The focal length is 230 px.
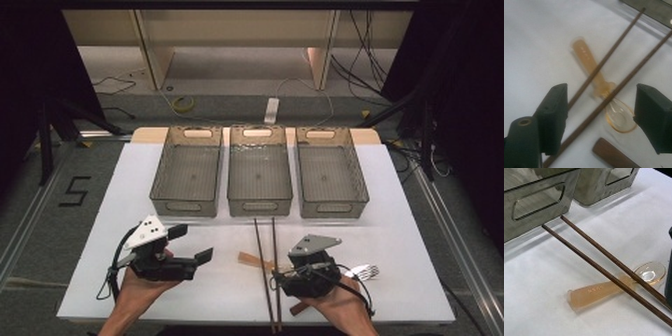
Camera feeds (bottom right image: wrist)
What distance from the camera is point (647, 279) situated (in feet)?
0.987

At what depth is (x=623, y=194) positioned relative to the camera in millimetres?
441

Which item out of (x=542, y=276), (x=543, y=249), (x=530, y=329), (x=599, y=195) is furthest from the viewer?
(x=599, y=195)

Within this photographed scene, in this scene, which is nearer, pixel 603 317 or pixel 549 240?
pixel 603 317

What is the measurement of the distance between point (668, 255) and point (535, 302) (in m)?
0.206

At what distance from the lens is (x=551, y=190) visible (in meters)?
0.351

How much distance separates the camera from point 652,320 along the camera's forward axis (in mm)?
260

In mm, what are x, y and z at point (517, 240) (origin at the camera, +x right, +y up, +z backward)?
(-89, 14, -284)

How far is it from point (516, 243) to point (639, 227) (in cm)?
19.7

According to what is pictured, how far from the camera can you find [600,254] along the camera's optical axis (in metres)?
0.310

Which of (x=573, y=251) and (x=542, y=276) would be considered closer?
(x=542, y=276)

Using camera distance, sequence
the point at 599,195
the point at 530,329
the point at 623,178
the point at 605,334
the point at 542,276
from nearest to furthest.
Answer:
1. the point at 530,329
2. the point at 605,334
3. the point at 542,276
4. the point at 599,195
5. the point at 623,178

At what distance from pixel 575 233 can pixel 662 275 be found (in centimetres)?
12.5

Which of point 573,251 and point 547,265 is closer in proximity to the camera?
point 547,265

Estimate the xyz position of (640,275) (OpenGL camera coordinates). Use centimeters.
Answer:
(6.3, -2.8, -30.2)

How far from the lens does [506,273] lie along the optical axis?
0.804 ft

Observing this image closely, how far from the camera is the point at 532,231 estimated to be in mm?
304

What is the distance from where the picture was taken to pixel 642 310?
10.45 inches

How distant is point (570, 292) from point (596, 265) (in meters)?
0.057

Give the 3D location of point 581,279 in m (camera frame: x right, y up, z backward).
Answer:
(-0.009, -0.031, -0.270)

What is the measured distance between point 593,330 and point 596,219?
18.3cm

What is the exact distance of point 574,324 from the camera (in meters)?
0.228

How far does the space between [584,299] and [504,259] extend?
100mm
